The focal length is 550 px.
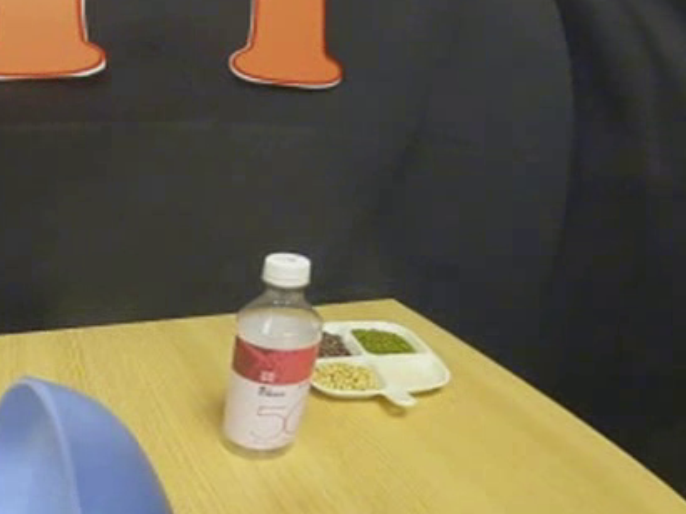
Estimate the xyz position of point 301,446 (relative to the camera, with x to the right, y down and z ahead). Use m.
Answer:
(-0.027, 0.171, 0.413)

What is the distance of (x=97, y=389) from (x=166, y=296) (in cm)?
23.1

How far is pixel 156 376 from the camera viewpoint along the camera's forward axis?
480 mm

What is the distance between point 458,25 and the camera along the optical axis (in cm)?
74.4

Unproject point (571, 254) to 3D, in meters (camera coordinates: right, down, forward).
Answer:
(0.422, -0.023, 0.933)

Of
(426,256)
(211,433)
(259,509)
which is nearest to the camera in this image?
(259,509)

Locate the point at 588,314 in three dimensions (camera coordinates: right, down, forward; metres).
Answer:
(0.457, 0.091, 0.922)

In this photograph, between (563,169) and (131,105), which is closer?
(131,105)

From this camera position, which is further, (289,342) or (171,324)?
(171,324)

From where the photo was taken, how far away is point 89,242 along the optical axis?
58.4cm

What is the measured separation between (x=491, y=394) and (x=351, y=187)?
34.5 centimetres

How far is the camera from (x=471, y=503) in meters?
0.384

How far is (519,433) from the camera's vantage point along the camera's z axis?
50.3 cm

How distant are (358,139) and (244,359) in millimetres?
453

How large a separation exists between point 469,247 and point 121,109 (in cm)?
55.6

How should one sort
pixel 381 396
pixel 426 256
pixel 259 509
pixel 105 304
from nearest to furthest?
pixel 259 509 → pixel 381 396 → pixel 105 304 → pixel 426 256

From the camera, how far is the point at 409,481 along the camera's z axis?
39.6 centimetres

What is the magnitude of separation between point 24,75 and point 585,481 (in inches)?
28.54

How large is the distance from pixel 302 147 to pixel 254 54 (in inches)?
5.72

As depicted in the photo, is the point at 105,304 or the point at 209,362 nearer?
the point at 209,362

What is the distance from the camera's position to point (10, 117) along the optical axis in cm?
49.8

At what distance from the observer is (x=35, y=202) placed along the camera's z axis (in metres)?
0.539

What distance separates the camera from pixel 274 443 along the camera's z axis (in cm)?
38.0
